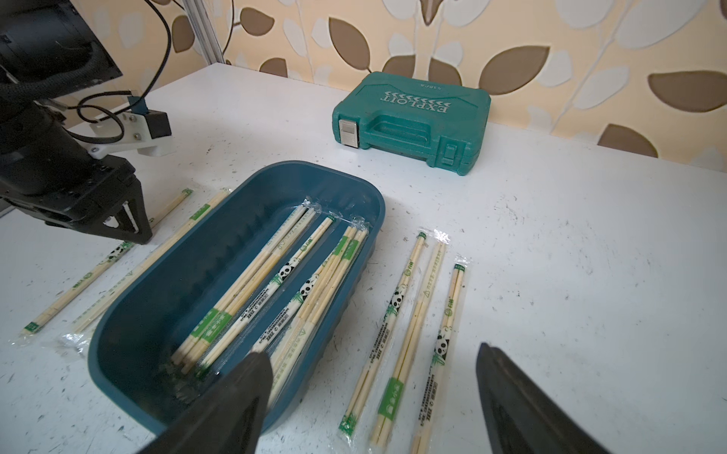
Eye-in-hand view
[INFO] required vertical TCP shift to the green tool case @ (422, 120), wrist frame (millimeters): up 43
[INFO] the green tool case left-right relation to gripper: right
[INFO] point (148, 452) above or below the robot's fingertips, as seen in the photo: below
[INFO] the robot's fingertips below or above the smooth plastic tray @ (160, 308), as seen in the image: below
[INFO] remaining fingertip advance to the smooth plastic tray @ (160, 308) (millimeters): 112
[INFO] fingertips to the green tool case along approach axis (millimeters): 376
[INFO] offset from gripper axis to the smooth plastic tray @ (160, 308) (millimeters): left 193, then down 82
